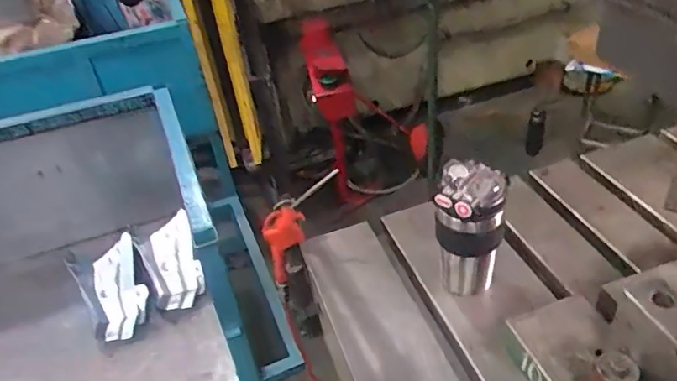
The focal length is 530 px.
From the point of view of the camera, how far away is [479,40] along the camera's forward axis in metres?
2.48

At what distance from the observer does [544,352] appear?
593 mm

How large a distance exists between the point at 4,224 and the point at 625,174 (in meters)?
1.39

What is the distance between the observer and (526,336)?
0.61 metres

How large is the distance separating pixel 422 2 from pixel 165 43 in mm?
1086

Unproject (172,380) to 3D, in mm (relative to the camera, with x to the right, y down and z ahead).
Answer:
(-330, 379, 1057)

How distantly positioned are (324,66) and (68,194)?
0.84 m

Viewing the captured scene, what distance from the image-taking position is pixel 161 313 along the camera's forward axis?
1.19m

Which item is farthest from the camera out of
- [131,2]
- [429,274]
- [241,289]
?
[131,2]

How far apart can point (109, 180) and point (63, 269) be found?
0.24 metres

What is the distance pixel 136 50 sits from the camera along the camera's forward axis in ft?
4.80

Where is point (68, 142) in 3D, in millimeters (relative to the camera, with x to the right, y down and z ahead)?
(-622, -111, 1223)

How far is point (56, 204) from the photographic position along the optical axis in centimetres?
131.1

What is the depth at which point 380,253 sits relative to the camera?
0.78 m

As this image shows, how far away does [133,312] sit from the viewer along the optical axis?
1128mm

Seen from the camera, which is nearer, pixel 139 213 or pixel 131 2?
pixel 139 213

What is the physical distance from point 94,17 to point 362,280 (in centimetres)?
195.1

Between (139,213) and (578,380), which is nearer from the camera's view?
(578,380)

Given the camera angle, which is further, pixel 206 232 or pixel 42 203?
pixel 42 203

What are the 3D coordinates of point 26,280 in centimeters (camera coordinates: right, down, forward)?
(-76.3, 22.1, 129.8)

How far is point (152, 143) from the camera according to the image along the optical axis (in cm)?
122.2

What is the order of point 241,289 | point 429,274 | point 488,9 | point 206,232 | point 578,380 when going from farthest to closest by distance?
point 488,9 → point 241,289 → point 206,232 → point 429,274 → point 578,380

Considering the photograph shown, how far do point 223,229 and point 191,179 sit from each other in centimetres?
52.4
